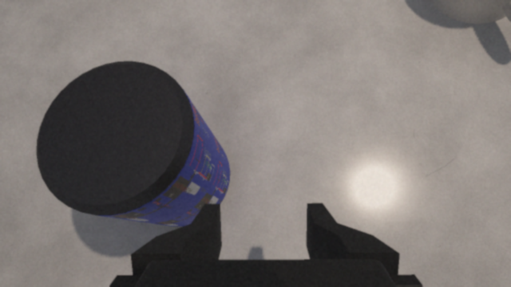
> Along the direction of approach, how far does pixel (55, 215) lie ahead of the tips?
9.8 centimetres
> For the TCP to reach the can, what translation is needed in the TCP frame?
Left by 5.8 centimetres / up by 3.3 centimetres / forward by 0.5 centimetres
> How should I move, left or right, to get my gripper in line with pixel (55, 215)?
Left
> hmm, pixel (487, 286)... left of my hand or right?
Right
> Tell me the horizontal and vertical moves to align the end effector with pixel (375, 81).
Right by 8.9 centimetres / up by 5.9 centimetres
